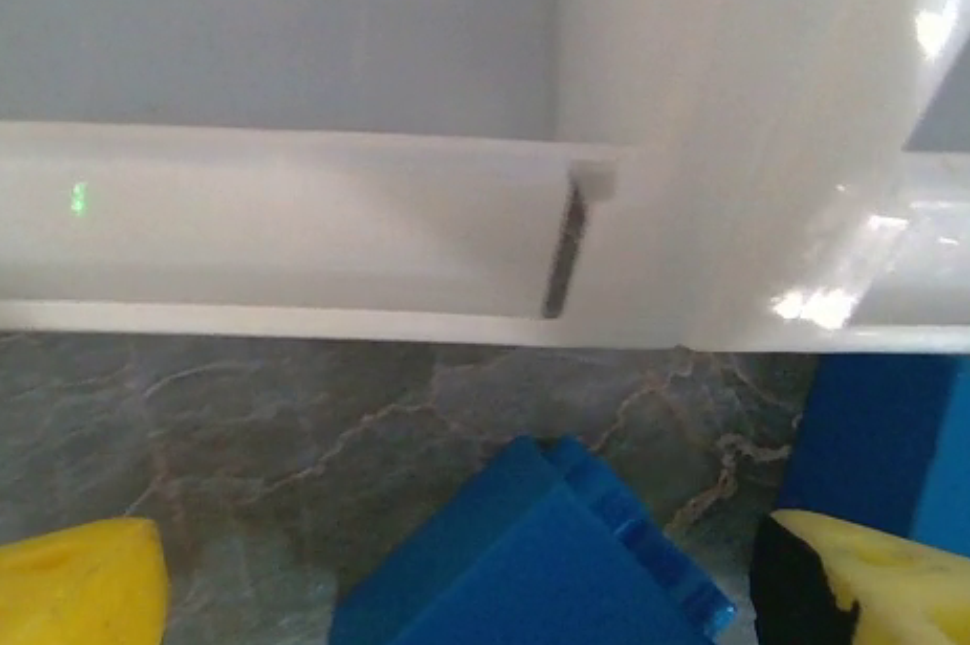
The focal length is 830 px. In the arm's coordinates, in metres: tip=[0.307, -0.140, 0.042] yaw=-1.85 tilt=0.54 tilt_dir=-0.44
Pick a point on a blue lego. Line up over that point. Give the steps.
Blue lego: pixel (539, 623)
Spot straight below the gripper: (448, 558)
Offset right in the picture: about 0.009 m
Offset up in the picture: about -0.006 m
Picture right, in the arm's axes = (cos(yaw), sin(yaw)) = (cos(-1.85), sin(-1.85)) = (-0.276, -0.961)
Picture up, in the arm's axes = (-sin(yaw), cos(yaw)) = (0.961, -0.276)
Move = offset right * picture right + offset up * picture up = 0.009 * (-0.276, -0.961) + (-0.006) * (0.961, -0.276) = (-0.008, -0.007) m
Goal = tip + move = (0.307, -0.140) + (-0.008, -0.007) = (0.299, -0.147) m
Length of the move = sqrt((-0.008)^2 + (-0.007)^2) = 0.011 m
Lined up before the move (within 0.02 m)? 0.011 < 0.02, so yes
